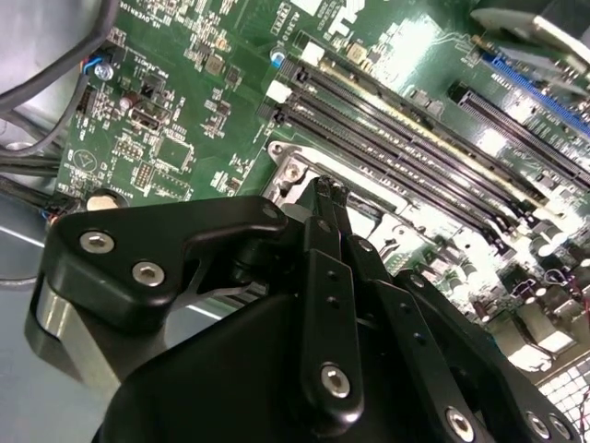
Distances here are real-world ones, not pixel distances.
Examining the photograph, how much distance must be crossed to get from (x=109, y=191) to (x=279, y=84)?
0.375 feet

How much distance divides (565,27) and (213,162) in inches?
5.90

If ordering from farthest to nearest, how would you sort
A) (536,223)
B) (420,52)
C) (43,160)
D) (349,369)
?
(43,160)
(536,223)
(420,52)
(349,369)

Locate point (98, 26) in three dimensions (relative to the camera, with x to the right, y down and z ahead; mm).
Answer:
(-78, -77, 145)

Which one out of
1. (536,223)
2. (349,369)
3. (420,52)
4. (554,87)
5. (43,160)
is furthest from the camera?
(43,160)

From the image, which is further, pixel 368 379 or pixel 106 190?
pixel 106 190

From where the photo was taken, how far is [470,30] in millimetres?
155

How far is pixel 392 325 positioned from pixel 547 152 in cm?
14.3

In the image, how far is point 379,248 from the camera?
21.0cm

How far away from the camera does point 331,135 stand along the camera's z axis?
0.176m

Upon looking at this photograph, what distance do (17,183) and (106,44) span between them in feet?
0.396

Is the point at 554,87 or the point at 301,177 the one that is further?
the point at 301,177

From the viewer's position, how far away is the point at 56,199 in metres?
0.197

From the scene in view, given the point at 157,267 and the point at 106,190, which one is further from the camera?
the point at 106,190

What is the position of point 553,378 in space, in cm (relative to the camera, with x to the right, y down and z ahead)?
(15.8, 9.7, 21.9)

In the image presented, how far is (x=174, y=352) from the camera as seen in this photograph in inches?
2.59

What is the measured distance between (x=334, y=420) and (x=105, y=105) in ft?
0.579

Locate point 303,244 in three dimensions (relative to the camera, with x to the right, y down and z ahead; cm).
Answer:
(0.3, 0.8, 10.9)

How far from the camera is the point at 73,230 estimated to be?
0.074 metres

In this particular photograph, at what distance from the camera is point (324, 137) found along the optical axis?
0.178 metres

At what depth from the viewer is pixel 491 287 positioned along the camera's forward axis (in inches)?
9.11

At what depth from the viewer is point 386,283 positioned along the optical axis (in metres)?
0.106

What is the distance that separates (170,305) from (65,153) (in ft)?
0.527
